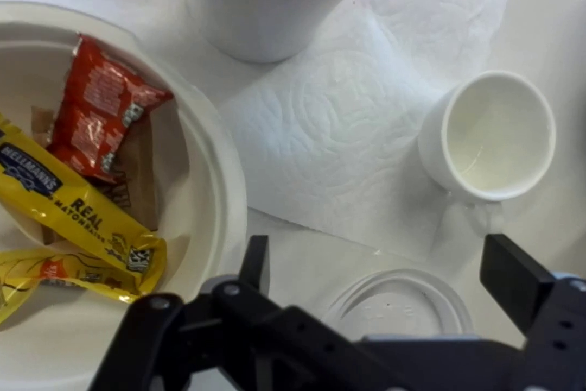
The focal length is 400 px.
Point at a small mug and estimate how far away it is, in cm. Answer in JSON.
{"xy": [496, 136], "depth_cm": 21.9}
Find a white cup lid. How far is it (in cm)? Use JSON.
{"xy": [401, 303], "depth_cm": 22.9}
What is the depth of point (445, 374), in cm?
8.6
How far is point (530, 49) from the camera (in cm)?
24.4
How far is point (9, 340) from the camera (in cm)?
16.9
